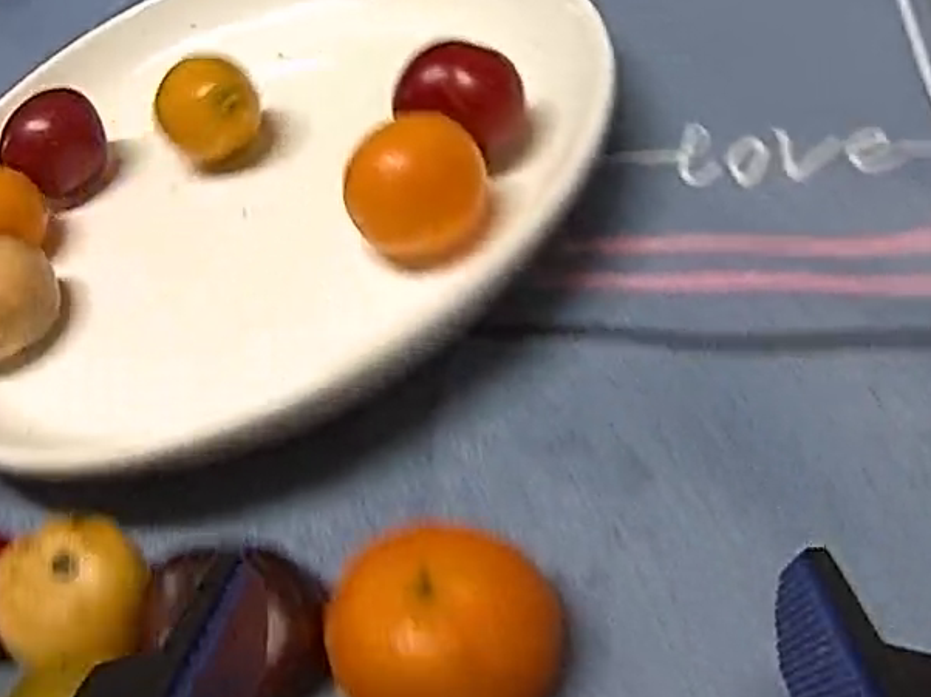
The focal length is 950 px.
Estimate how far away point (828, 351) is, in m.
0.219
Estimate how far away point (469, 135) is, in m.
0.266
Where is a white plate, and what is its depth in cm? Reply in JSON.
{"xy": [234, 311], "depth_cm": 26.8}
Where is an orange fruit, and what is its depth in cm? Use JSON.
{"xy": [415, 184], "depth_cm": 24.2}
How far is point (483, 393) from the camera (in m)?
0.233
